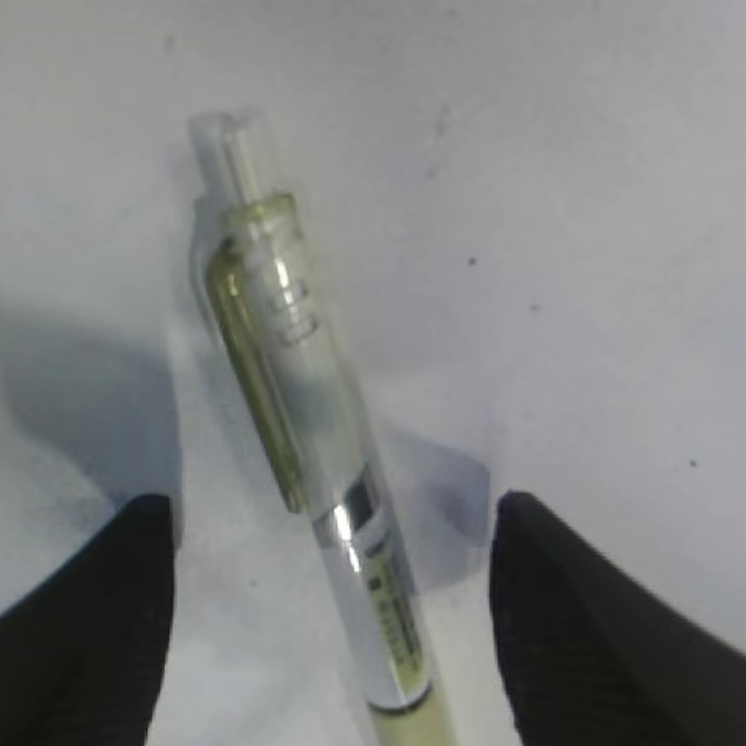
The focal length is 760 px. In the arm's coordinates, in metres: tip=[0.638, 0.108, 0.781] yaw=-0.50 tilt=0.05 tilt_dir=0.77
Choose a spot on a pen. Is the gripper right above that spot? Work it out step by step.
Pen: pixel (310, 451)
Going straight down, the gripper lands at: (332, 549)
Offset right in the picture ≈ -0.003 m
Offset up in the picture ≈ 0.019 m
Picture right, in the arm's axes = (cos(yaw), sin(yaw)) = (cos(-0.50), sin(-0.50)) = (0.878, -0.479)
Picture up, in the arm's axes = (-sin(yaw), cos(yaw)) = (0.479, 0.878)
Move = offset right × picture right + offset up × picture up = -0.003 × (0.878, -0.479) + 0.019 × (0.479, 0.878) = (0.006, 0.018) m
New position = tip + move = (0.638, 0.108) + (0.006, 0.018) = (0.644, 0.126) m
Length of the move = √(0.006² + 0.018²) = 0.019 m
Lined up (within 0.02 m)? 0.019 < 0.02, so yes
